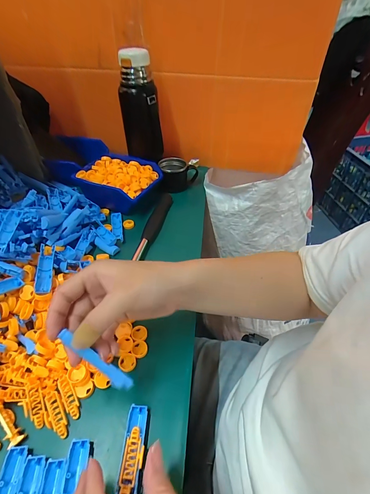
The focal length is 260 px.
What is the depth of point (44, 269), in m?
0.342
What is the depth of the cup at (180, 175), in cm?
55.5
